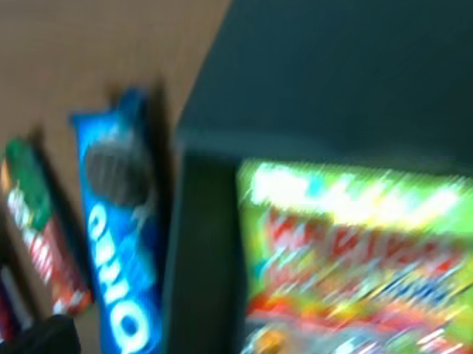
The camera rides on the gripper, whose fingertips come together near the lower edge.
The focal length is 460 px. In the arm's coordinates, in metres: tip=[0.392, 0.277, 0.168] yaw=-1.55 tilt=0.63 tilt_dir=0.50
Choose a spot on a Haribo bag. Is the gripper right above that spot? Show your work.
Haribo bag: pixel (364, 299)
Where the gripper would land: (391, 283)
Error right in the image ≈ -0.014 m
Error up in the image ≈ -0.009 m
Image right, in the arm's axes = (cos(yaw), sin(yaw)) = (cos(-1.55), sin(-1.55)) = (0.021, -1.000)
Image up, in the arm's axes = (-sin(yaw), cos(yaw)) = (1.000, 0.021)
Move = error right × image right + error up × image up = -0.014 × (0.021, -1.000) + (-0.009) × (1.000, 0.021) = (-0.009, 0.014) m
Target = tip + move = (0.392, 0.277) + (-0.009, 0.014) = (0.383, 0.291) m
Distance to move = √((-0.009)² + 0.014²) = 0.017 m
Lined up (within 0.02 m)? 0.017 < 0.02, so yes
